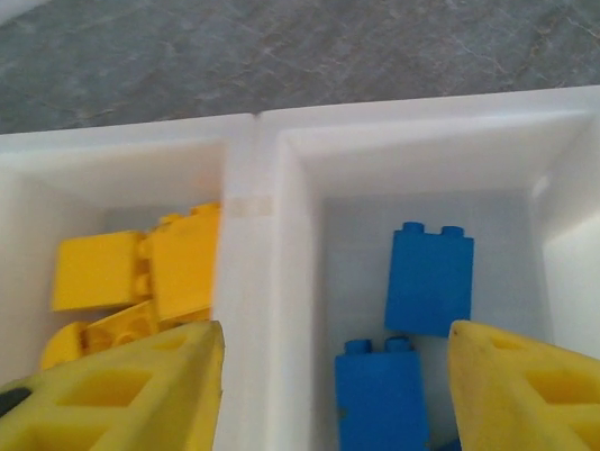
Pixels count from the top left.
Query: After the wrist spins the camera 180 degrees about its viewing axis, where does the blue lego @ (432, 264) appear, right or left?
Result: left
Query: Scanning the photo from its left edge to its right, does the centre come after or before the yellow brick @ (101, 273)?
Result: after
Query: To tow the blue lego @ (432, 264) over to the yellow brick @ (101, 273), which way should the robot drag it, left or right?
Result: left
